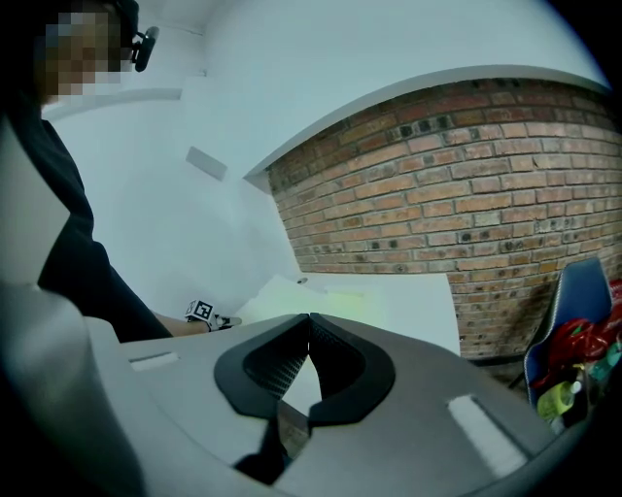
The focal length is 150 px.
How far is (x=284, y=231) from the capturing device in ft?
2.95

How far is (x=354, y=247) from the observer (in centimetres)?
68.1

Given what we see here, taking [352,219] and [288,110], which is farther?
[352,219]

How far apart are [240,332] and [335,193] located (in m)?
0.64

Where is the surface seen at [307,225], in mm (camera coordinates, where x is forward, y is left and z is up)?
(791, 21, 104)

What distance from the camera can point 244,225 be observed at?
735mm

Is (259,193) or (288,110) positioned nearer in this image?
(288,110)

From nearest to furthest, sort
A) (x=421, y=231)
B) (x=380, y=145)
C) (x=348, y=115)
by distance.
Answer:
(x=348, y=115) < (x=380, y=145) < (x=421, y=231)

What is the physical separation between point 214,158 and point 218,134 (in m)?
0.15

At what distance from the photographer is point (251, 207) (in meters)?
0.76

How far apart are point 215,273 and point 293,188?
598 mm

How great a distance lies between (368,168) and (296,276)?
2.393ft

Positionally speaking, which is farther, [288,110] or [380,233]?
[380,233]

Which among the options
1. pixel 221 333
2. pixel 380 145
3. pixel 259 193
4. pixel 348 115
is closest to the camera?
pixel 221 333

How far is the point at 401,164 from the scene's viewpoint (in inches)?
17.31

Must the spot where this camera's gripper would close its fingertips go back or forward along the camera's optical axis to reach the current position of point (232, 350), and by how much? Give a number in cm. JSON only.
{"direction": "back", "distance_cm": 5.0}

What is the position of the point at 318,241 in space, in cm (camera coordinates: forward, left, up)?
(78.9, -3.7, 1.9)

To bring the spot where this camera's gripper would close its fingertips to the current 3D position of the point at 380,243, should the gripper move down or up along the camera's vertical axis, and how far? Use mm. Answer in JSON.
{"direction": "up", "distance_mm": 60}

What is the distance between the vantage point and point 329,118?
1.337 ft

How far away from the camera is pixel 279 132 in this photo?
480 millimetres

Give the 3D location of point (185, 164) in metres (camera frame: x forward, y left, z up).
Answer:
(0.568, 0.660, 0.421)

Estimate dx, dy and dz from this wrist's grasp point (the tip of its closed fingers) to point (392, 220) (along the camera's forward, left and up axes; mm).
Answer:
(434, -330, 149)

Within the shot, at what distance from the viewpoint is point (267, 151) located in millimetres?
547

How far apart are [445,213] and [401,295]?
34.7cm

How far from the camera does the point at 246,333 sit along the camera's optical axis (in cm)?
7.3

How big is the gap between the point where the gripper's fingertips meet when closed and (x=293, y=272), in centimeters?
84.7

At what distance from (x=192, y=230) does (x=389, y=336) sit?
0.83 metres
